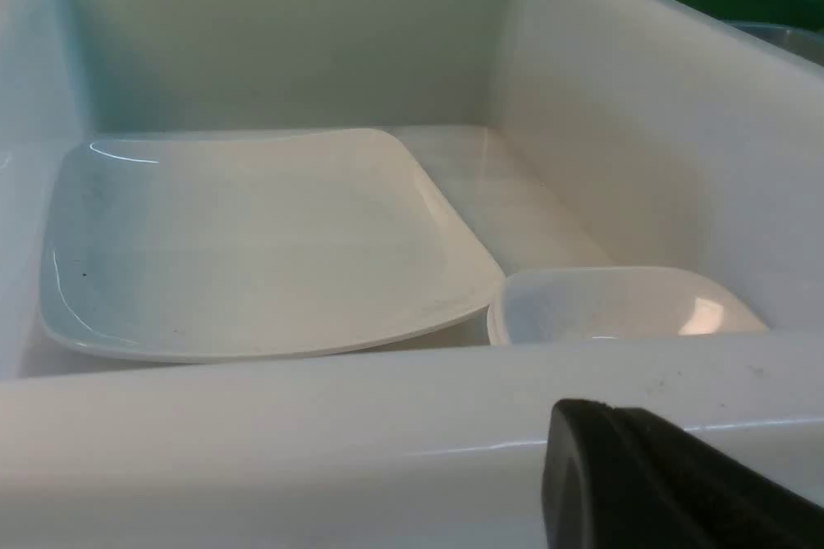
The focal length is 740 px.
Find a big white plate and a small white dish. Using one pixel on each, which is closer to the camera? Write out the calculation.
Big white plate: at (284, 246), depth ≈ 44.1 cm
Small white dish: at (638, 301), depth ≈ 36.2 cm
Depths: 36.2 < 44.1
Closer to the camera: small white dish
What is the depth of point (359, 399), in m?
0.134
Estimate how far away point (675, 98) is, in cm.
40.2
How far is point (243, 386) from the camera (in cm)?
13.7
